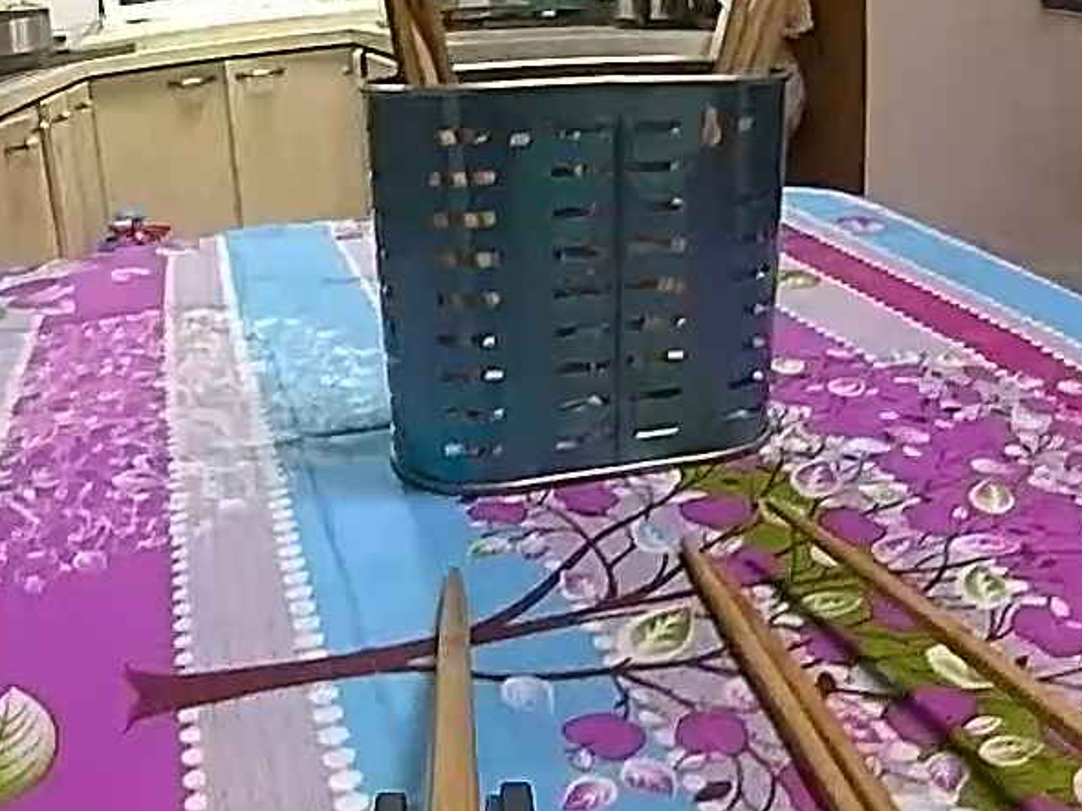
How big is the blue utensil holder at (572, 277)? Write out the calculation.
Actual size ≈ 14.2 cm
Opposite edges: (381, 291), (775, 263)
Apparent size = sqrt((775 - 381)^2 + (291 - 263)^2) = 395 px
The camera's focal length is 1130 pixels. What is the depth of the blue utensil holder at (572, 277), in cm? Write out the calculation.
Depth = focal length * actual size / apparent size = 1130 * 14.2 / 395 = 40.6 cm
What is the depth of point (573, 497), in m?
0.397
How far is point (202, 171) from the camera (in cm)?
312.2
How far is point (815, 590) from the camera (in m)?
0.334
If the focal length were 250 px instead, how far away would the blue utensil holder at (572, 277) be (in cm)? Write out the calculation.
Depth = focal length * actual size / apparent size = 250 * 14.2 / 395 = 9.0 cm
